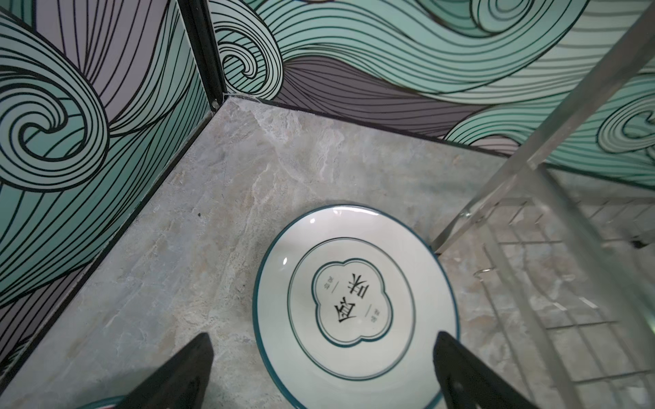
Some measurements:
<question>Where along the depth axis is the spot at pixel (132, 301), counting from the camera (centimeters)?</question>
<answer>22.4 cm</answer>
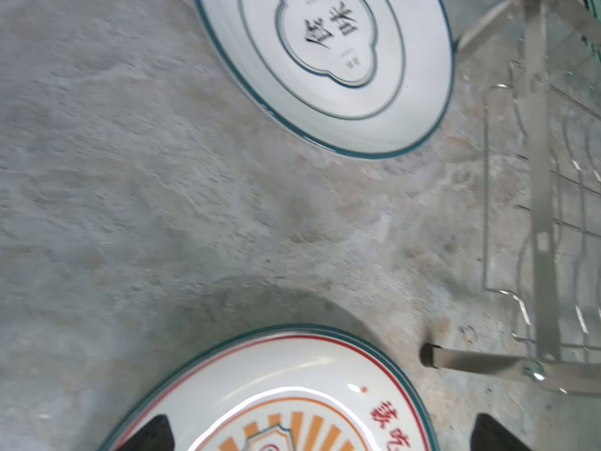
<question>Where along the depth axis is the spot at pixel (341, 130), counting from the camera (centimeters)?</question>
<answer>21.2 cm</answer>
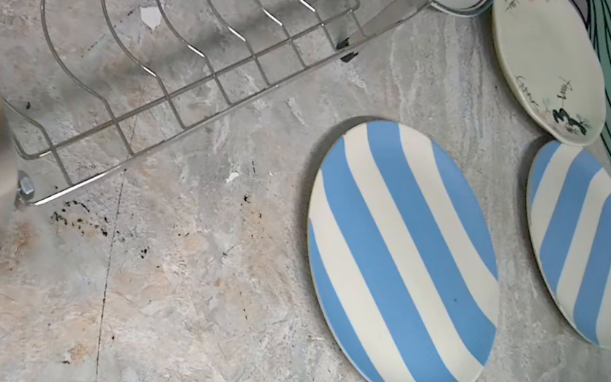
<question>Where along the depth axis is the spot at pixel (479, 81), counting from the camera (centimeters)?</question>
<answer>54.0 cm</answer>
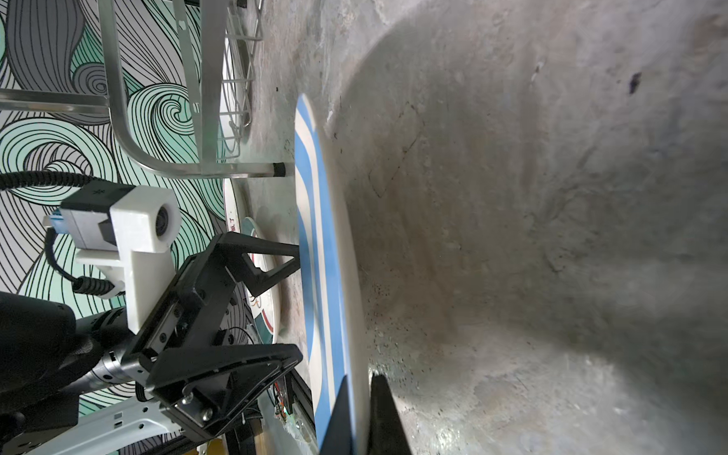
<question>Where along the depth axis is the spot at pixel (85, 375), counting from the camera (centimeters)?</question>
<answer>20.1 cm</answer>
